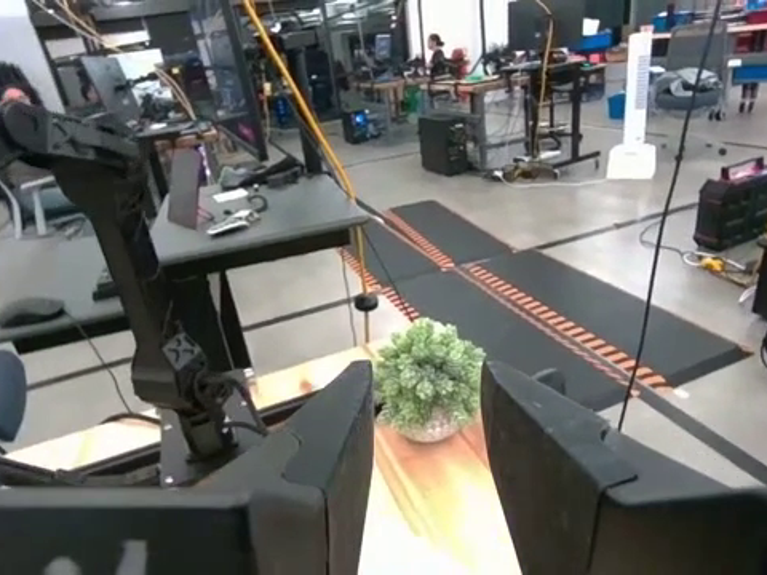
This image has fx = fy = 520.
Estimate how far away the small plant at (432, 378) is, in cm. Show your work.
Physical size ≈ 12.4 cm
Endpoints: (419, 318), (441, 419)
Size in pixels = √((441 − 419)² + (419 − 318)²) = 103 px
Depth = focal length × physical size ÷ size in pixels = 520 × 12.4 ÷ 103 = 62.6 cm
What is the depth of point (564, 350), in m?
2.19
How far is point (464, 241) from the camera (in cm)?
344.0
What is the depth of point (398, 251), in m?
3.43
